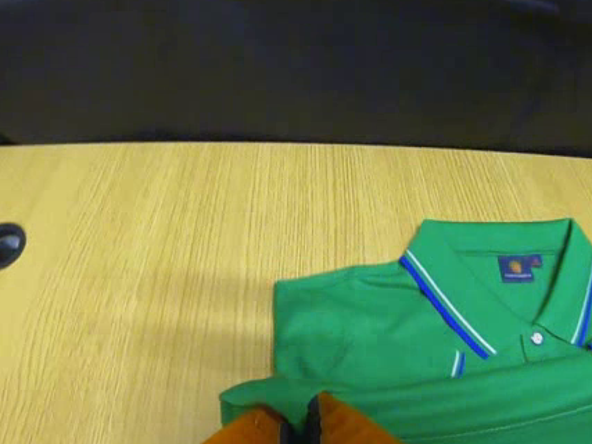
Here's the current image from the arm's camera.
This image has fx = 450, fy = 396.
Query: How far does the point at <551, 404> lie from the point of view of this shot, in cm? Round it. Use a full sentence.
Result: From the lens, the point at <551, 404> is about 22 cm away.
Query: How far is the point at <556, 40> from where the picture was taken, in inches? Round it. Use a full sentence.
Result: In camera coordinates, the point at <556, 40> has a depth of 12 in.
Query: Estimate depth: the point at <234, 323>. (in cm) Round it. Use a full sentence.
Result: Relative to the camera, the point at <234, 323> sits at a depth of 28 cm.
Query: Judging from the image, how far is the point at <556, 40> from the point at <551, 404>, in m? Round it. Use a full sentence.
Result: As the crow flies, the point at <556, 40> to the point at <551, 404> is 0.32 m.
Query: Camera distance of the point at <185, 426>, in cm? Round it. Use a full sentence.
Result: In this image, the depth of the point at <185, 426> is roughly 23 cm.
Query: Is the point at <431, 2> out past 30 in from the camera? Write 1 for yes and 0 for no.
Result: 0
